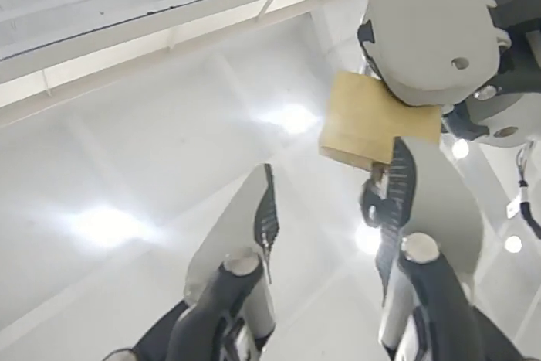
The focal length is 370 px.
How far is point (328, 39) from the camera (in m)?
3.860
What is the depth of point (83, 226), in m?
2.429
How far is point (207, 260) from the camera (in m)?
0.098
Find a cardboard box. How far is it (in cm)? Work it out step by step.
Pixel: (363, 123)
Edge pixels: (326, 112), (439, 141)
Span in pixels = √((439 - 326)² + (141 - 112)²) = 117 px
Real span ≈ 4.6 cm
Distance = focal length · real span / span in pixels = 370 · 4.6 / 117 = 14.5 cm
